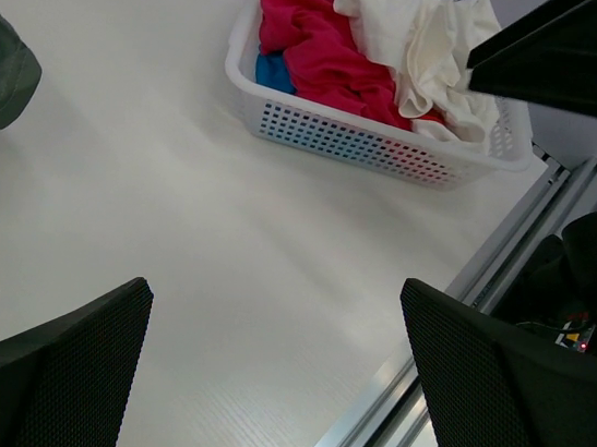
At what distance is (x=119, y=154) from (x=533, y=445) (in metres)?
0.471

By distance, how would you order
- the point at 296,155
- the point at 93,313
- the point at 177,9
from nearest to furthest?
the point at 93,313, the point at 296,155, the point at 177,9

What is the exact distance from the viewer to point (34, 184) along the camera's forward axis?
1.378ft

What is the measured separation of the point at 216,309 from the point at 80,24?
16.86 inches

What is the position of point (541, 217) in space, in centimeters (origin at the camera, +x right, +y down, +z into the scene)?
(33.5, -0.8, 59.6)

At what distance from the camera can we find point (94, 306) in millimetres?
111

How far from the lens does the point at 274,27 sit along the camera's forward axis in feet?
1.528

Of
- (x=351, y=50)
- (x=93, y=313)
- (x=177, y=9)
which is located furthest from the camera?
(x=177, y=9)

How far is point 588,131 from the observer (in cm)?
66.7

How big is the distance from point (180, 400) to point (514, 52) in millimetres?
345

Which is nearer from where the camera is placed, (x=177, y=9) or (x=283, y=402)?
(x=283, y=402)

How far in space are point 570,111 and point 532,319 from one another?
13.26 inches

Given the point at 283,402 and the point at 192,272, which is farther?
the point at 192,272

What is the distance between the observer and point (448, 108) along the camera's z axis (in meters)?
0.463

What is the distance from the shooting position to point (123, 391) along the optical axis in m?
0.123

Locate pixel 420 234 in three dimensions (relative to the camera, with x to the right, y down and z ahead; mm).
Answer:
(146, 14, 515)

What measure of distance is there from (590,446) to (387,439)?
1.194 ft

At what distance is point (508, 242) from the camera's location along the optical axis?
0.551 metres

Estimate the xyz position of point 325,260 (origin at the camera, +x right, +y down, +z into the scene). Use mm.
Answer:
(29, 40, 464)

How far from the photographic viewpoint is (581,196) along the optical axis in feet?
2.066

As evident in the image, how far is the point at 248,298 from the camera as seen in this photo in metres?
0.419

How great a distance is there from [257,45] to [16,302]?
370mm

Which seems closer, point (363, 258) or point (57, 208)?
point (57, 208)
